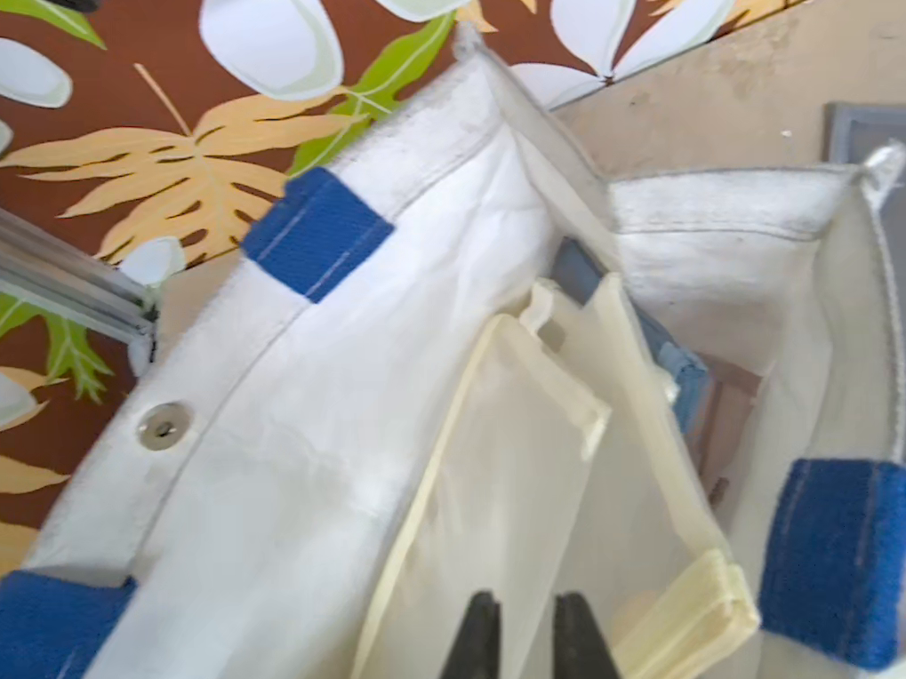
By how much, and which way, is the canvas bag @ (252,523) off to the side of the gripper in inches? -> Left by 4.1 in
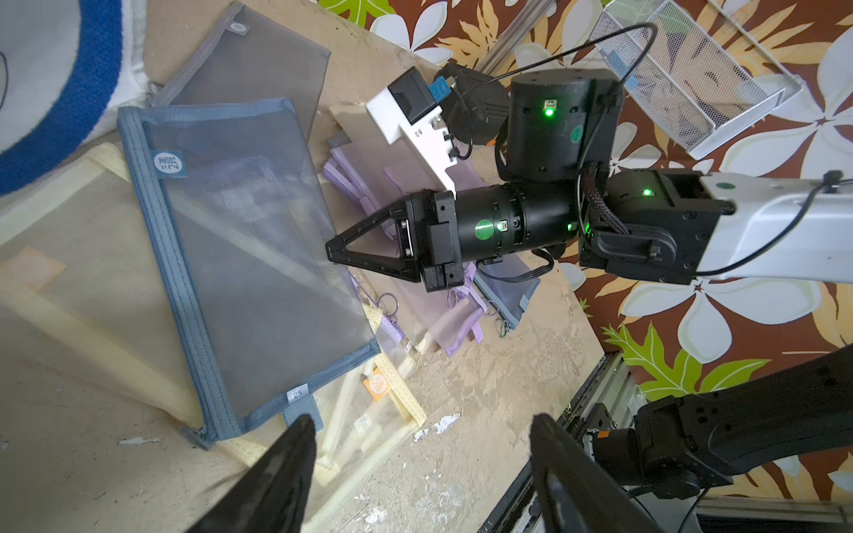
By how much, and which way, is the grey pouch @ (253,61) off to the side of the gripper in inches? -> Left by 7.8 in
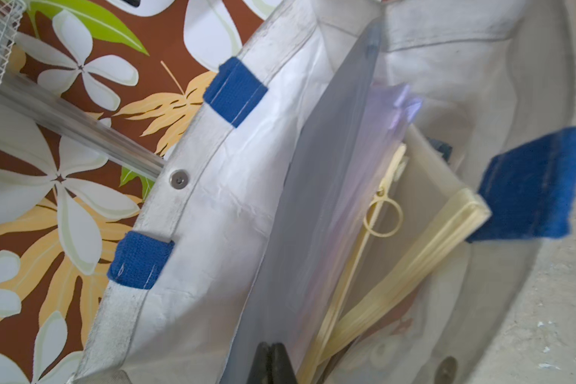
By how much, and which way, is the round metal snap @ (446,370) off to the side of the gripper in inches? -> Right by 2.6 in
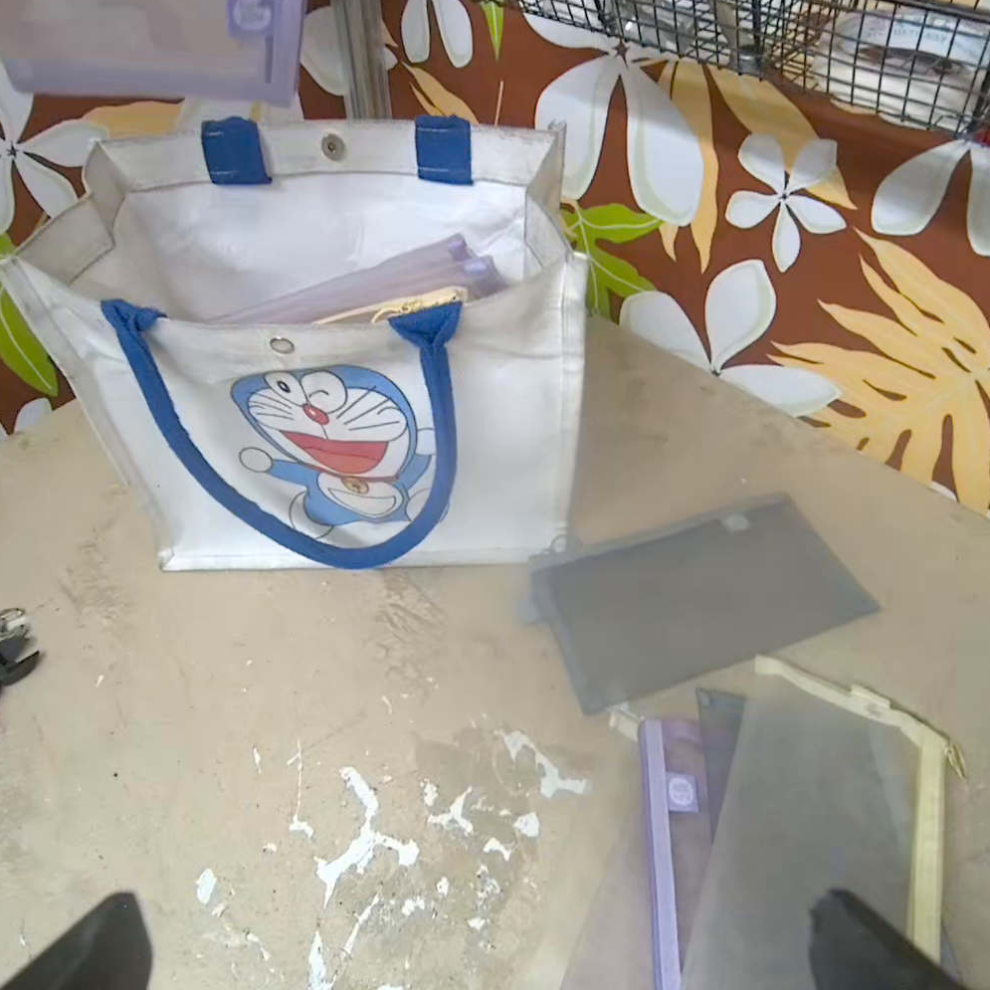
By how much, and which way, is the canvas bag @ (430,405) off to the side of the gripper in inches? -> Left by 1.1 in
